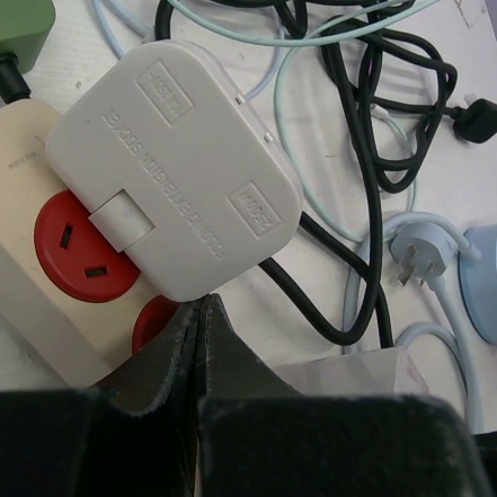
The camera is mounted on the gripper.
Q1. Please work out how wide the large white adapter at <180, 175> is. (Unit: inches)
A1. 2.2

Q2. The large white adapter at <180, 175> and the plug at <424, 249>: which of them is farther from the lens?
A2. plug

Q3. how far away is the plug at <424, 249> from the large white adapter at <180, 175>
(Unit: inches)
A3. 8.1

